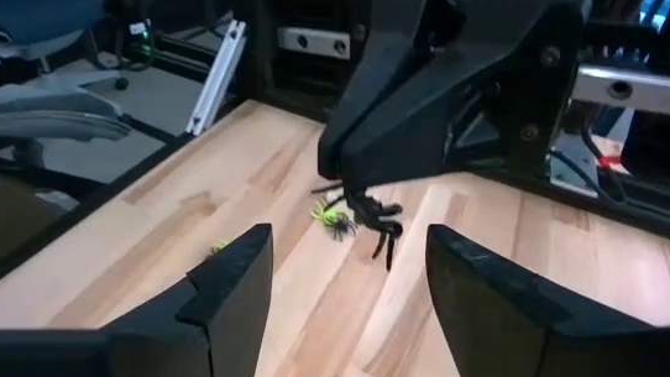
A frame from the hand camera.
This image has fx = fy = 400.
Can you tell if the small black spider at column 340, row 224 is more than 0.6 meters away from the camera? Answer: No
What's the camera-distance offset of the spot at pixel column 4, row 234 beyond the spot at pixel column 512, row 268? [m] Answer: 0.266 meters
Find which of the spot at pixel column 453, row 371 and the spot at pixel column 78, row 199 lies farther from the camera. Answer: The spot at pixel column 78, row 199
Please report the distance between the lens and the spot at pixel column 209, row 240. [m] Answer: 0.366 meters
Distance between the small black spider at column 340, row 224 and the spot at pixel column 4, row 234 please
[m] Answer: 0.306 meters
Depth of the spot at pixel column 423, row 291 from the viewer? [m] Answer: 0.349 meters
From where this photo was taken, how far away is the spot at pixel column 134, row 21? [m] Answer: 0.628 meters
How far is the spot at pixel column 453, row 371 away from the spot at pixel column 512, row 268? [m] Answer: 0.251 meters
